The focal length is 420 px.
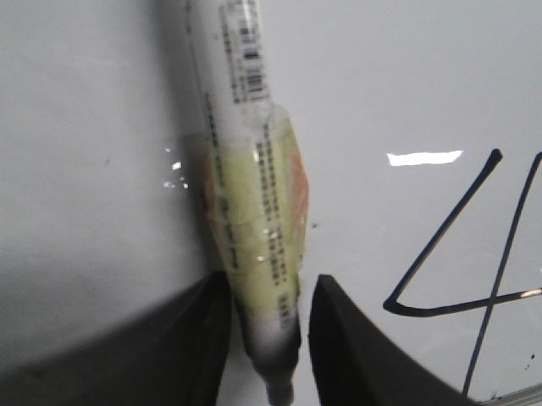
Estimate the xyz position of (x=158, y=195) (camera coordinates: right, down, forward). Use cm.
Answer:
(-3.2, 0.3, 11.8)

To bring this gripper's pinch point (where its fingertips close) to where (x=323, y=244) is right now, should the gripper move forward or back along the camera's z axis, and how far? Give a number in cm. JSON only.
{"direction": "forward", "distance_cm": 2.7}

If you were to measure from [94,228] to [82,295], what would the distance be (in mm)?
19

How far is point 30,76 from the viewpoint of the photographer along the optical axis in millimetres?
101

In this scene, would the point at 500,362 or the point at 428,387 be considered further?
the point at 500,362

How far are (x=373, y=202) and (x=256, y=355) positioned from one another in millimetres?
67

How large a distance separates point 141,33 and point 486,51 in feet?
0.386

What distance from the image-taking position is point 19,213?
0.352 ft

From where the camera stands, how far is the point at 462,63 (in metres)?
0.147

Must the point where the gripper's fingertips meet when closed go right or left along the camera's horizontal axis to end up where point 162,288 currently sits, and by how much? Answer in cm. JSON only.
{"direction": "left", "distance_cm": 3.1}

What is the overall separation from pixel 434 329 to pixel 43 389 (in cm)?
14.0

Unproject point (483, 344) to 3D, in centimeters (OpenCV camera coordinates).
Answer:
(9.3, 6.9, 18.4)

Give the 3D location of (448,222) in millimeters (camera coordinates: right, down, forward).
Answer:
(68, 14, 162)

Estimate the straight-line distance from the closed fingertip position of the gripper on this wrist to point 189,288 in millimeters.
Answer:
25

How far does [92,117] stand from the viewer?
0.108 metres

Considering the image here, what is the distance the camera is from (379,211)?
14.9 cm

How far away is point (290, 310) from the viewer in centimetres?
10.7

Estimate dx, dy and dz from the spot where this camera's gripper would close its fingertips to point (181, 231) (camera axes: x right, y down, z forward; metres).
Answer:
(-0.026, -0.020, 0.006)

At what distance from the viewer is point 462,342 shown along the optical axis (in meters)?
0.179

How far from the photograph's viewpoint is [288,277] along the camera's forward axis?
0.105 m

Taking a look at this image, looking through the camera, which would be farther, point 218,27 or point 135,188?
point 135,188

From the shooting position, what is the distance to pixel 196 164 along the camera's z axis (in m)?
0.118

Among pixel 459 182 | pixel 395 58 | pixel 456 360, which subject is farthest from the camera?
pixel 456 360

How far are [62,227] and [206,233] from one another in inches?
1.50

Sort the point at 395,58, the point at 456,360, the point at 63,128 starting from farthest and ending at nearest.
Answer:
the point at 456,360, the point at 395,58, the point at 63,128

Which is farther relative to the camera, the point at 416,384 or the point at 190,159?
the point at 190,159

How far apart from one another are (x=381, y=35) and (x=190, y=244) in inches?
3.47
